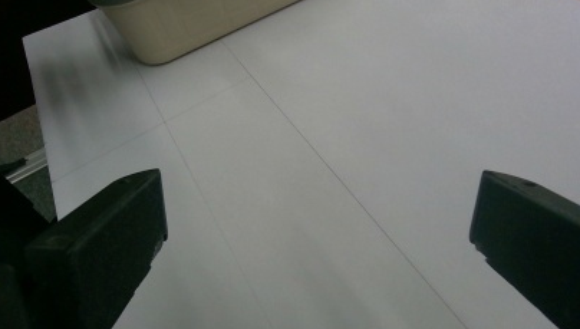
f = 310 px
Which is further off, the bin at pixel x=193, y=17 or pixel x=533, y=279?
the bin at pixel x=193, y=17

Compared with pixel x=211, y=35, is pixel x=475, y=102 closer to the camera? Write 1 for yes and 0 for no.
1

Can you tell if pixel x=349, y=203 is more than 9 centimetres away from the camera? Write 1 for yes and 0 for no.
1

